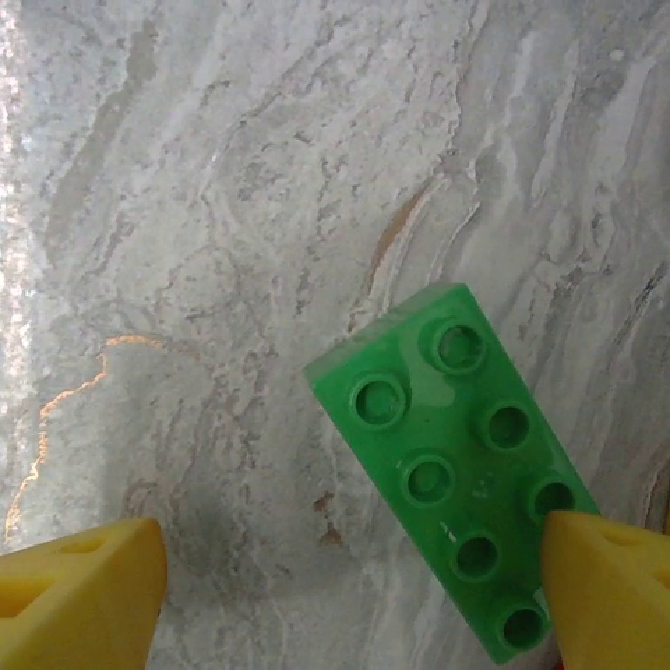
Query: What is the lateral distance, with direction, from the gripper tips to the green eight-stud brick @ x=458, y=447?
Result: 1.8 cm right.
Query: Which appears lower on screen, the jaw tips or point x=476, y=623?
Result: Point x=476, y=623 is lower in the 2D image.
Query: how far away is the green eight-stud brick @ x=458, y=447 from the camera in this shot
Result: It's roughly 9.3 cm from the lens.
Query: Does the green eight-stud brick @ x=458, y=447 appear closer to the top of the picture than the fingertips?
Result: Yes.
